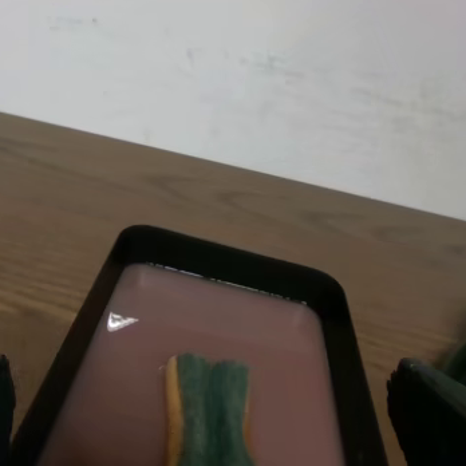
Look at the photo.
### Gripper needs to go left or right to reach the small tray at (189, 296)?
left

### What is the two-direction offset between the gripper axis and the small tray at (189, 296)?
1.1cm to the left; 14.0cm down

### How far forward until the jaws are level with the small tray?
22.8cm

